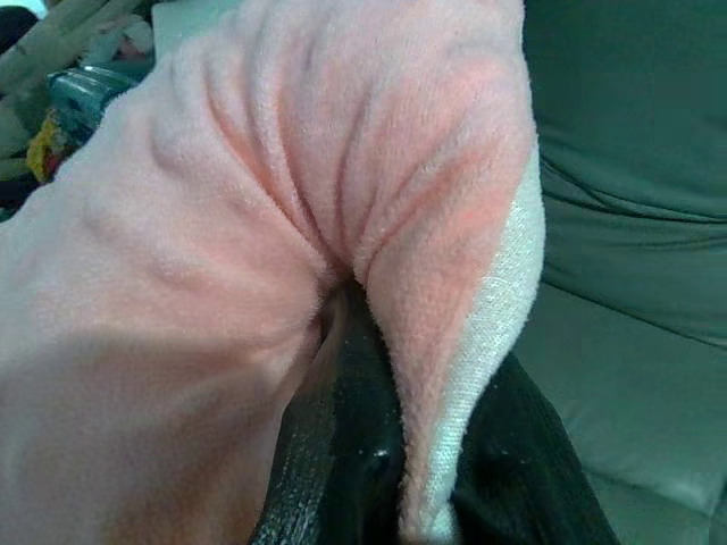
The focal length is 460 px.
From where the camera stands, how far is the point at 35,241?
10.9 centimetres

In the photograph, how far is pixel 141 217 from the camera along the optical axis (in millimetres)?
98

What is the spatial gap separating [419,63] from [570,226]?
725 mm

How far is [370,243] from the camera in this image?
0.080m

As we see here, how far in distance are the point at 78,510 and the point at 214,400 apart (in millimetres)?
27

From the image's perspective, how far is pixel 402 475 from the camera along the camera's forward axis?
58 millimetres

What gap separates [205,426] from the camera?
0.086 meters

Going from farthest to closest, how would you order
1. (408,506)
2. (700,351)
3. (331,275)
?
(700,351)
(331,275)
(408,506)

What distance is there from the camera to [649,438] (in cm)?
52.3

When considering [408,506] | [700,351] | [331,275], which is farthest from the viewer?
[700,351]

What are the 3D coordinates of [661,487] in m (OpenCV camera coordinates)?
(0.310, 0.228, 0.483)

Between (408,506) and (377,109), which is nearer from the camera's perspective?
(408,506)

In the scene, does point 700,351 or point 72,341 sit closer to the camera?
point 72,341

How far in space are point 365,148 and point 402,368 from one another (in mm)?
40

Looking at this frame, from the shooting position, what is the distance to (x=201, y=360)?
9.1 centimetres

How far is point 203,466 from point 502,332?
59mm

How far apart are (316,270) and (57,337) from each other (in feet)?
0.170

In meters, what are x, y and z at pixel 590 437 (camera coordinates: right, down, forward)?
(0.260, 0.195, 0.532)

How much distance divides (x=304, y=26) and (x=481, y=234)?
61 millimetres

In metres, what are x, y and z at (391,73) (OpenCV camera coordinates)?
(0.005, -0.034, 0.080)

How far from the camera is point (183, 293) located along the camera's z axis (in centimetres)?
9.4

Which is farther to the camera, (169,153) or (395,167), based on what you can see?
(169,153)

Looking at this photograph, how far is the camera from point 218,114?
101 mm
